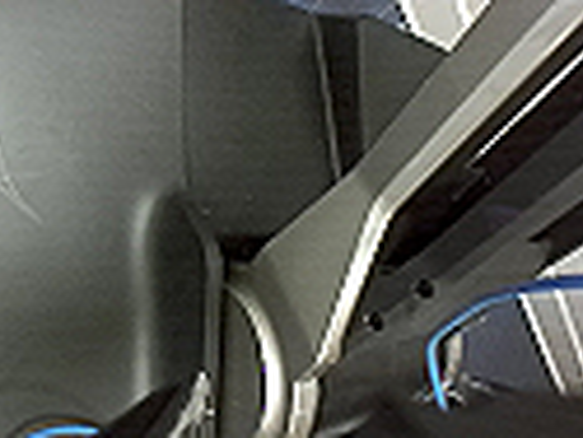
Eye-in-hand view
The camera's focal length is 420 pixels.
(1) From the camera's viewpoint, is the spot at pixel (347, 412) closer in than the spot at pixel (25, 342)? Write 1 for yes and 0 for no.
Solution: 0
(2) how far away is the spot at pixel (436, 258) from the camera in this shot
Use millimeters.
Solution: 193
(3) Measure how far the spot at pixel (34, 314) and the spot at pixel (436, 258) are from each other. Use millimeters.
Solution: 216
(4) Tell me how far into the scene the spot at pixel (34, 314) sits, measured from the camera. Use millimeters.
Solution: 224
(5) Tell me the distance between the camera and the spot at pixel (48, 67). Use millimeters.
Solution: 238
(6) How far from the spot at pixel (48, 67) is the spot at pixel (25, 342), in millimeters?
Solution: 162
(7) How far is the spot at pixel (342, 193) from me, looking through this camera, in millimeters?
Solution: 222
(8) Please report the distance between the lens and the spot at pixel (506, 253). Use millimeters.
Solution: 219
